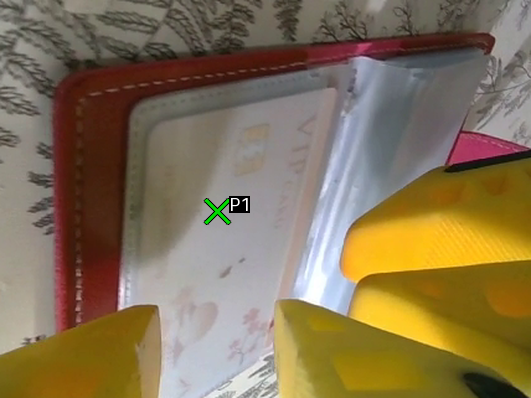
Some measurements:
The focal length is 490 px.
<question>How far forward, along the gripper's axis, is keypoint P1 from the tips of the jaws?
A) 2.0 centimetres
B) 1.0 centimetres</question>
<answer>A)</answer>
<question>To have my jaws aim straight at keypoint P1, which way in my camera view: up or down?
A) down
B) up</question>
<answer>B)</answer>
